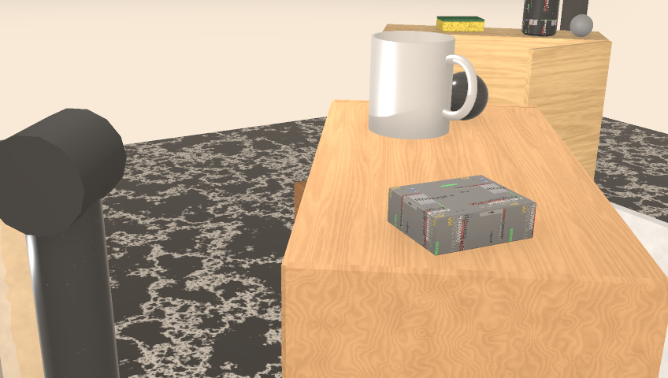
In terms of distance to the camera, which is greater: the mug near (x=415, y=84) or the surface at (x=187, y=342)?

Of the mug near (x=415, y=84) and the surface at (x=187, y=342), the more remote from the camera is the surface at (x=187, y=342).

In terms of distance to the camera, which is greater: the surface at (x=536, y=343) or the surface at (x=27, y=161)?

Of the surface at (x=536, y=343) and the surface at (x=27, y=161), the more remote from the camera is the surface at (x=27, y=161).

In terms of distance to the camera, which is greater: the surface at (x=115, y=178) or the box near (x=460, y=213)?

Of the surface at (x=115, y=178) and the box near (x=460, y=213), the more remote from the camera is the surface at (x=115, y=178).

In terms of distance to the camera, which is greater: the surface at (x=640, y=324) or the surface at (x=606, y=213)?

Of the surface at (x=640, y=324) and the surface at (x=606, y=213), the more remote from the camera is the surface at (x=606, y=213).

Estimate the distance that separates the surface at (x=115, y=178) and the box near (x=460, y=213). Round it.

The distance of the surface at (x=115, y=178) from the box near (x=460, y=213) is about 13 in.

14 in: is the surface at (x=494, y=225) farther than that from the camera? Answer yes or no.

yes

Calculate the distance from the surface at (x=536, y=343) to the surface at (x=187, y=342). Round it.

Between the surface at (x=536, y=343) and the surface at (x=187, y=342), the distance is 98 in.

